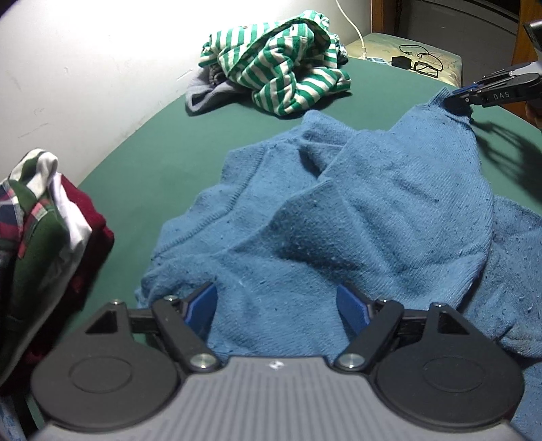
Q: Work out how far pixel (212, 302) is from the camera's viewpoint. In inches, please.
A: Approx. 5.2 inches.
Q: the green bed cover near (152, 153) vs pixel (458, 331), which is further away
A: The green bed cover near (152, 153).
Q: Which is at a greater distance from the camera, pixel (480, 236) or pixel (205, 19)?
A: Pixel (205, 19).
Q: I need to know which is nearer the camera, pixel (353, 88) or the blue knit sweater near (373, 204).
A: The blue knit sweater near (373, 204).
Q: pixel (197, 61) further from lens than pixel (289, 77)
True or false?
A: True.
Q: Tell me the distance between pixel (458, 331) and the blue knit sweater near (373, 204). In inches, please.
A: Approx. 4.9 inches.
